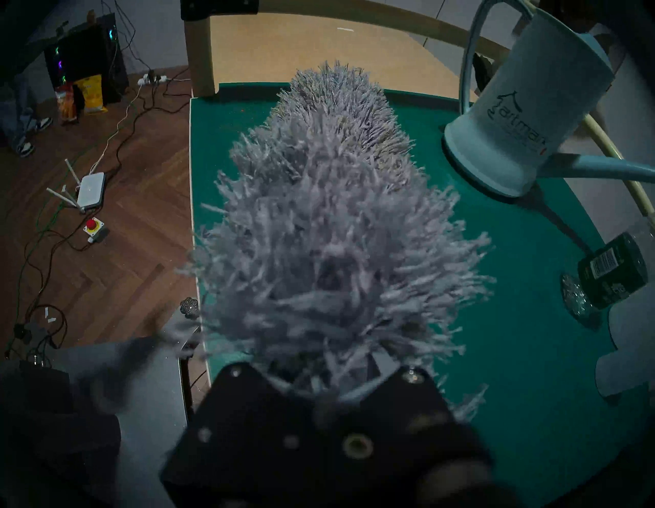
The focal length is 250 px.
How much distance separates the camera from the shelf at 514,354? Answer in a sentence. The z-distance from the camera to the shelf at 514,354 is 19.6 cm.
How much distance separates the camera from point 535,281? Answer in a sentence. The z-distance from the camera to point 535,281 is 24.2 cm.
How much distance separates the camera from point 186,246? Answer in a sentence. The z-distance from the camera to point 186,246 is 98.6 cm.
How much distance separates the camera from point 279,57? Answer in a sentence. The z-distance from the camera to point 279,57 is 40.9 cm.
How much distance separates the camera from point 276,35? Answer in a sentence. The z-distance from the camera to point 276,35 is 46.2 cm.
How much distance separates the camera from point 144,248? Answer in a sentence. The z-distance from the camera to point 144,248 is 93.4 cm.
